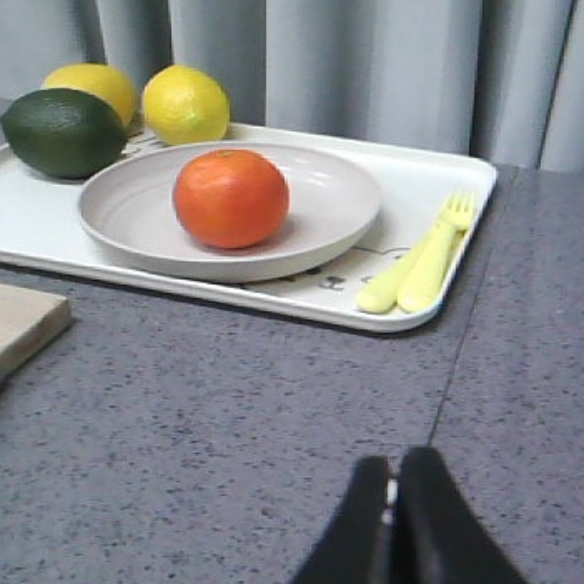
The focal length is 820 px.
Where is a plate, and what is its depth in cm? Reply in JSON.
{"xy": [125, 202], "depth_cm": 57.6}
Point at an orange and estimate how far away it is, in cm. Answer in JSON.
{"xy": [228, 193], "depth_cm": 49.6}
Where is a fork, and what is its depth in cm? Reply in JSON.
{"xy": [421, 285], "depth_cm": 48.8}
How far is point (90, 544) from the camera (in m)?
0.32
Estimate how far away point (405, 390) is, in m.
0.42
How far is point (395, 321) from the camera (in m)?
0.45
